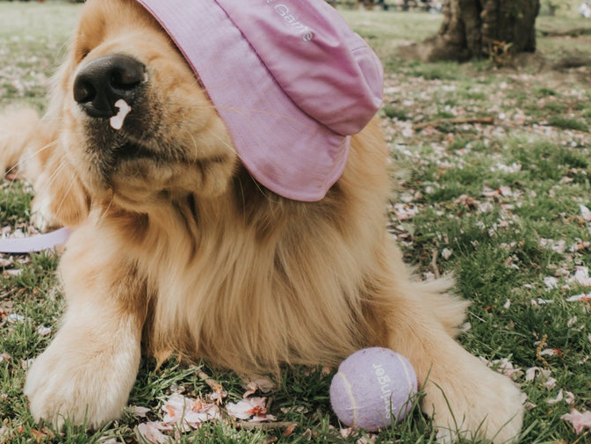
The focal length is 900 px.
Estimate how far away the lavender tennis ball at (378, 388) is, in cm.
66.9
